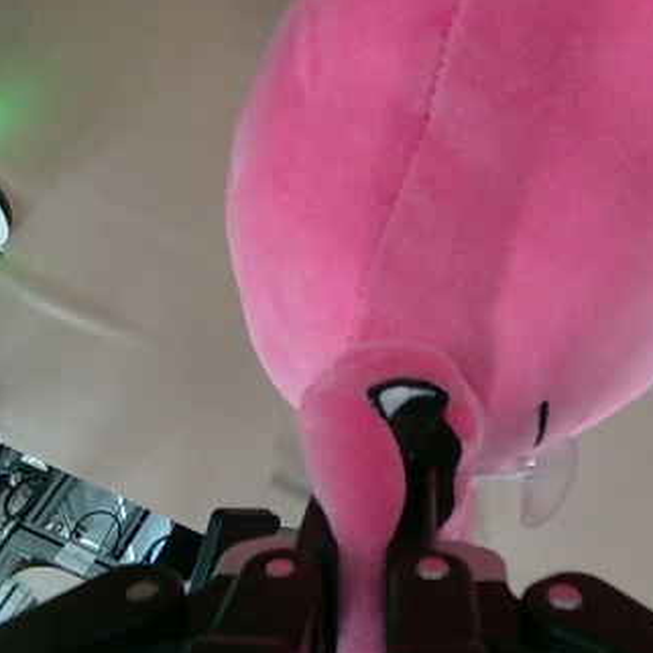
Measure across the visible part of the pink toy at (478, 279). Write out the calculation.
Actual size ≈ 12.1 cm
Edges: (254, 86), (624, 404)
Size in pixels = √((624 - 254)² + (404 - 86)²) = 488 px
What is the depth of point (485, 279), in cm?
16.7
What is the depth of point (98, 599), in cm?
10.8
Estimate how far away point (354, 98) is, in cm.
17.4
